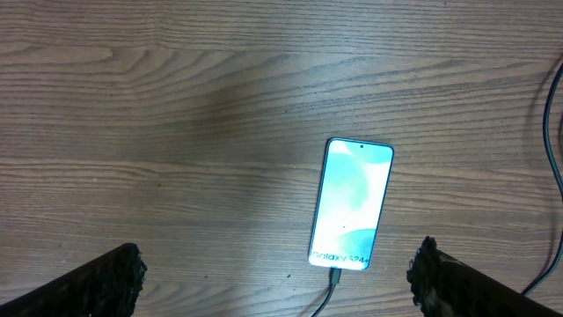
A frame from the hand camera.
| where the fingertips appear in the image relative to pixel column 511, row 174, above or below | below |
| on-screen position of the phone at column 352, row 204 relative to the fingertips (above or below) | above |
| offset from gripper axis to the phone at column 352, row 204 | right 8.2cm and down 12.1cm |
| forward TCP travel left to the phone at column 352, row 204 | 20.4cm |
